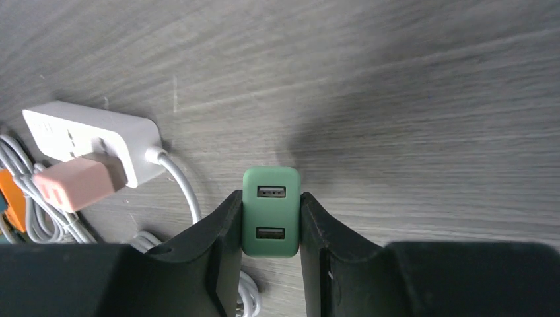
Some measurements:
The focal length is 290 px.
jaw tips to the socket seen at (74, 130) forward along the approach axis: 0.09 meters.
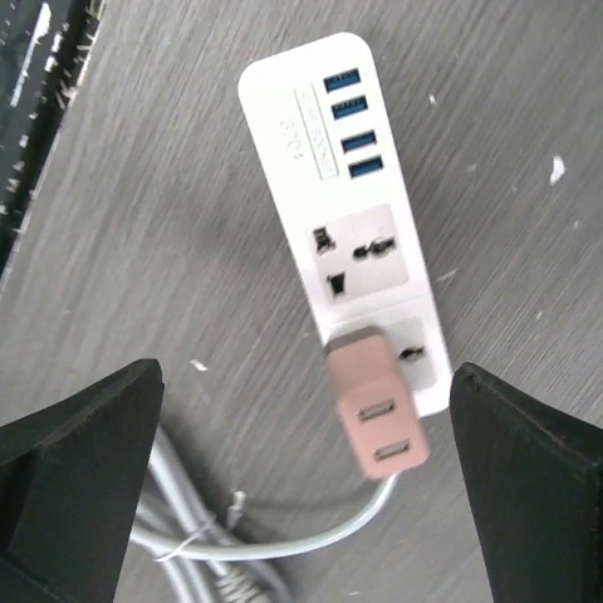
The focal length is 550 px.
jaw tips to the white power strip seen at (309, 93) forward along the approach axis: 0.10 meters.
